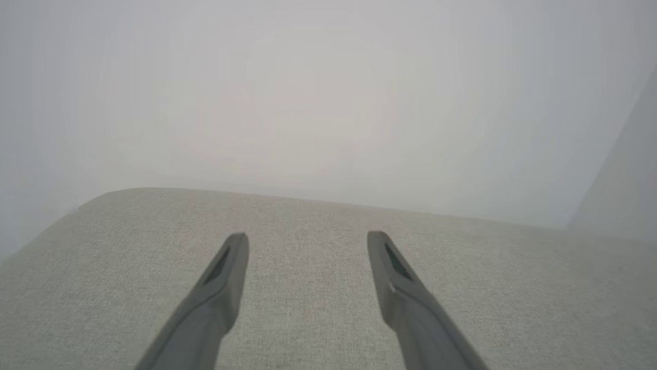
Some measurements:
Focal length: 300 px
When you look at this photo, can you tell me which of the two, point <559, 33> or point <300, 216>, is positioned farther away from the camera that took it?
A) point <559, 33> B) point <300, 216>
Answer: A
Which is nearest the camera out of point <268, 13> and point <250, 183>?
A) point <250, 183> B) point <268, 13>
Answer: B
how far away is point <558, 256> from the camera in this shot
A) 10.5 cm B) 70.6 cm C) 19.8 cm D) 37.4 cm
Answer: D
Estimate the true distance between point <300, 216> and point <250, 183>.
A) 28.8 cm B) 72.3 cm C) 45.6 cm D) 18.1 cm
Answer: A
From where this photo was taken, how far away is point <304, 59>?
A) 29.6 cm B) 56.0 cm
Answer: B
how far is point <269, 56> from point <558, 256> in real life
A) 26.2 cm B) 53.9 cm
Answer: B
